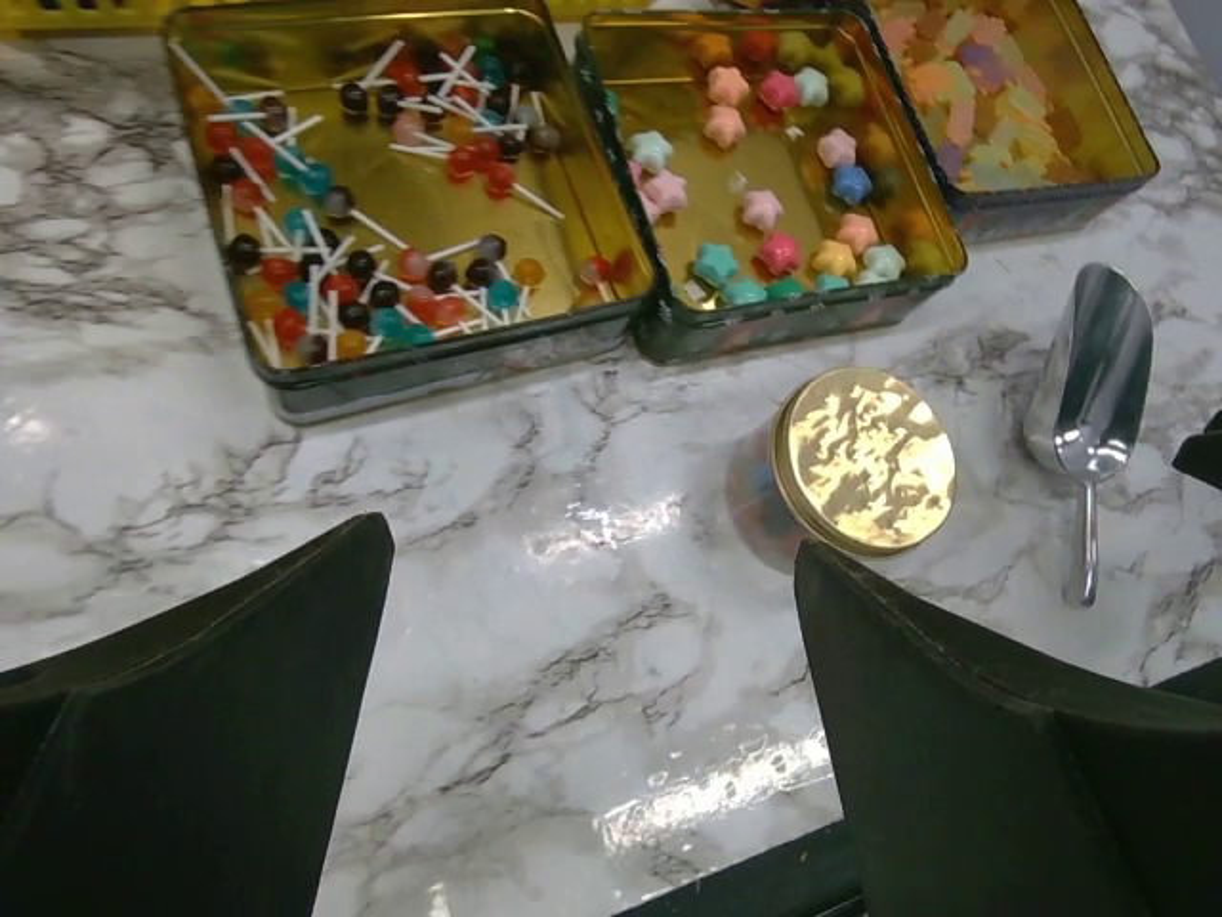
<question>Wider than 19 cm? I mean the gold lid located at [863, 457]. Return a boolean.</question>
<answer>False</answer>
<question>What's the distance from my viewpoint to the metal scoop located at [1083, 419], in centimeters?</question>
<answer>38.9 cm</answer>
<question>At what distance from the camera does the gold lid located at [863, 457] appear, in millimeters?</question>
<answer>314 mm</answer>
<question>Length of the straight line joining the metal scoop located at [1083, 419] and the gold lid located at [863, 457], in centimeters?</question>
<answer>16.1 cm</answer>
